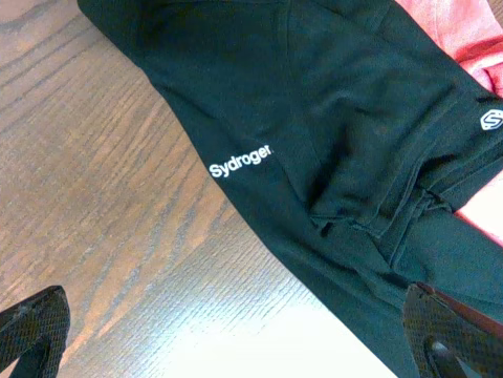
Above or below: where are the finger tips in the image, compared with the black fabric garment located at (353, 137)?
below
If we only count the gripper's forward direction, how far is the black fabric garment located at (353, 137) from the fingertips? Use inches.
8.3in
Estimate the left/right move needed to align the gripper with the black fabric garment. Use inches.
4.0in right
